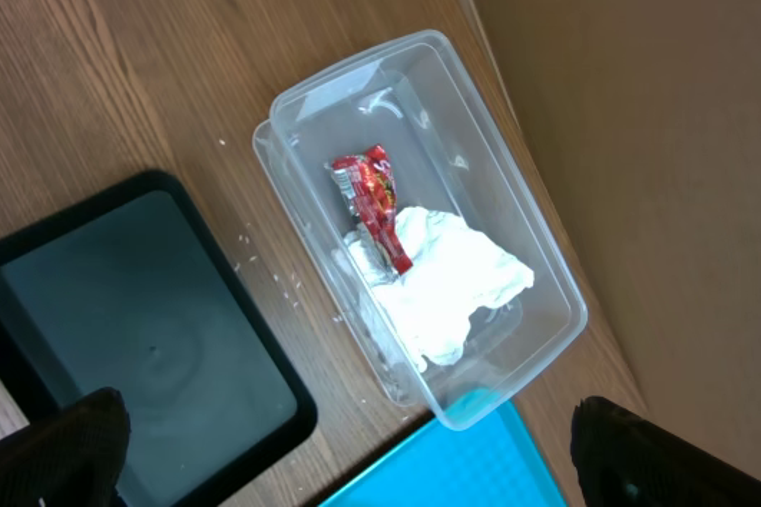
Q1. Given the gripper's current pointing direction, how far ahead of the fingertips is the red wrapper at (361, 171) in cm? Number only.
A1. 38.2

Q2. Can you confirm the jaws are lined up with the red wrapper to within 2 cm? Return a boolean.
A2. False

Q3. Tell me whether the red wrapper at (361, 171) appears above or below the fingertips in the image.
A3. Above

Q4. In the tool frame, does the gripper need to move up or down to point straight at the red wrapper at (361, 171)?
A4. down

